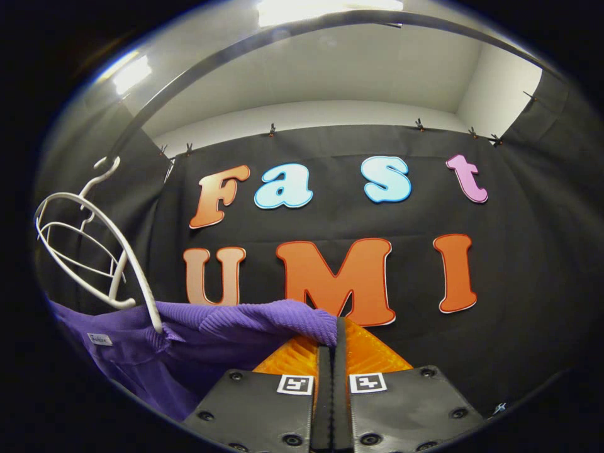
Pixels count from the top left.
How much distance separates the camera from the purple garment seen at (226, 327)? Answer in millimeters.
124 mm
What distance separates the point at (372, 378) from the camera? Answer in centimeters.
5.7 cm
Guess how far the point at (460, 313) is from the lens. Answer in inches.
17.4 in
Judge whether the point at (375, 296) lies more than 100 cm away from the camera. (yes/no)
no
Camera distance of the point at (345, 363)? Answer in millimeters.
78 mm
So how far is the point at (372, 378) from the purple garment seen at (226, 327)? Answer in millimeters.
108 mm
